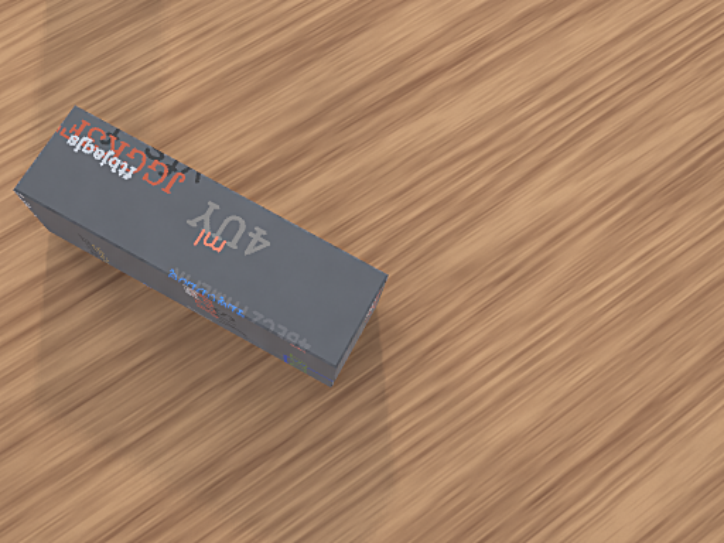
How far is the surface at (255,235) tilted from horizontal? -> 0°
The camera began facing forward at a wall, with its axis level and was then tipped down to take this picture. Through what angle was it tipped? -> 73°
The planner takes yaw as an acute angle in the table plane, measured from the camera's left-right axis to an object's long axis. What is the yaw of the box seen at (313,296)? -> 28°
